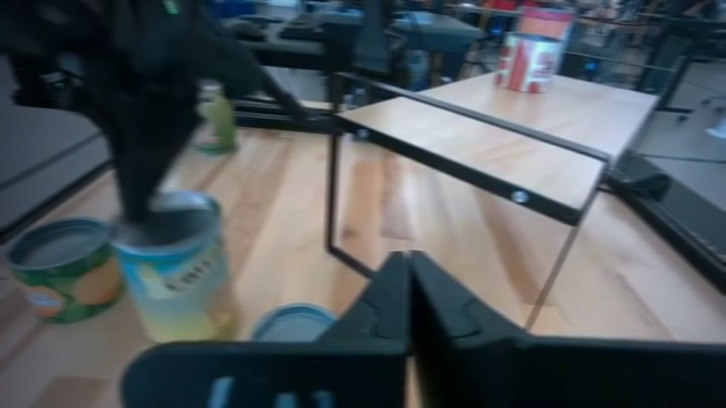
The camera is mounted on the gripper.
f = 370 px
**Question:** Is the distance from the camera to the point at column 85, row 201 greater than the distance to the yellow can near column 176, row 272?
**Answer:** Yep

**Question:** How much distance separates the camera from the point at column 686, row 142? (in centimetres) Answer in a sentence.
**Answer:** That's 322.9cm.

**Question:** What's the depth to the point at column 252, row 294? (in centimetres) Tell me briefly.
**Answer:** Roughly 32.8cm from the viewpoint.

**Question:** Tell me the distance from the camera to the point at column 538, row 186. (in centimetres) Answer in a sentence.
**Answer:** It's about 23.1cm away.

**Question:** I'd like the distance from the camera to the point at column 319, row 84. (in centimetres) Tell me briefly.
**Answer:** 107.7cm from the camera.

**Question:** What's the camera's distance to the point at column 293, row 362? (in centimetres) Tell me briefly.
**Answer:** About 3.5cm from the camera.

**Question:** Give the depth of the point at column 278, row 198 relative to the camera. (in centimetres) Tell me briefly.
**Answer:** About 46.5cm from the camera.

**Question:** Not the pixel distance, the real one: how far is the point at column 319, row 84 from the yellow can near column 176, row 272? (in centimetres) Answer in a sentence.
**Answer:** It comes to 94.0cm.

